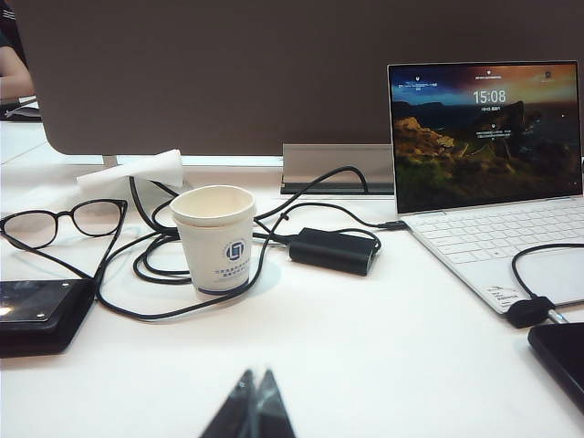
The camera's distance to the surface at (348, 384) comes out to 0.307 m.
The Euclidean distance from the surface at (74, 274) to the surface at (485, 210) measures 0.513 m.
The distance from the surface at (275, 297) to the surface at (77, 52) is 0.545 m.
The camera sees the surface at (485, 210) at a depth of 0.568 m.
